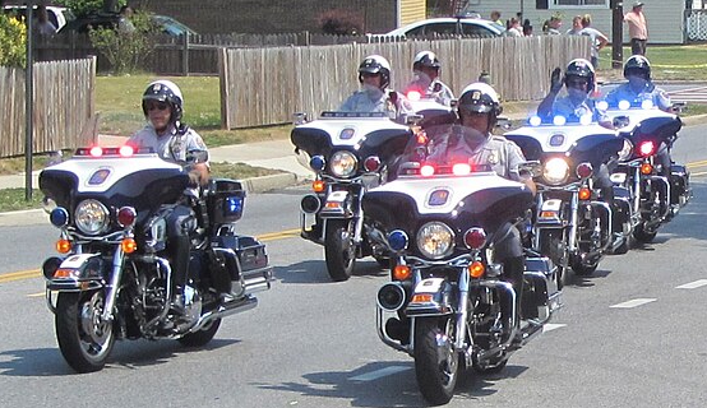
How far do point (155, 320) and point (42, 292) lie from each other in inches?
136

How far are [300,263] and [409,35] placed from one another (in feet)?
81.6

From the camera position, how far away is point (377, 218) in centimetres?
932

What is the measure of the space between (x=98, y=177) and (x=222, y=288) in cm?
130

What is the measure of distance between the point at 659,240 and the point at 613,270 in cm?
221

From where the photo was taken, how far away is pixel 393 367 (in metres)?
10.3

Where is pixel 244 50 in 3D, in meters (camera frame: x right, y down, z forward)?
(-1.84, -2.60, 27.62)

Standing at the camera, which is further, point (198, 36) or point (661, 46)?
point (661, 46)

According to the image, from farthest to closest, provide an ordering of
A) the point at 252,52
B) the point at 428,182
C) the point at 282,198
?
the point at 252,52
the point at 282,198
the point at 428,182

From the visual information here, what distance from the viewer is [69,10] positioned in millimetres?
46851

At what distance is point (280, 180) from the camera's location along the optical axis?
22.8m

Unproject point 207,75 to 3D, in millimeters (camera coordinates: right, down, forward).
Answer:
(-3272, -2872, 36580)

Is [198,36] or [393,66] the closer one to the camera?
[393,66]

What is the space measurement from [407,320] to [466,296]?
0.44 meters

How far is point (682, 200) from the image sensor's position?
53.4 ft

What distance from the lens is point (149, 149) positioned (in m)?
10.4

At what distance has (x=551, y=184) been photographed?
13.6 metres

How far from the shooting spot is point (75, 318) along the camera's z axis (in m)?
9.64

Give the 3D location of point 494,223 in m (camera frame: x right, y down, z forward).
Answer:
(0.80, 0.11, 9.21)

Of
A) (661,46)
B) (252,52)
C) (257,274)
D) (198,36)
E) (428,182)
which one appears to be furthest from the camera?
(661,46)

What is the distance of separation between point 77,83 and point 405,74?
8.35 metres

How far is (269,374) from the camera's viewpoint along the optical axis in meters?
10.1

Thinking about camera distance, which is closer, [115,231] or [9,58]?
[115,231]
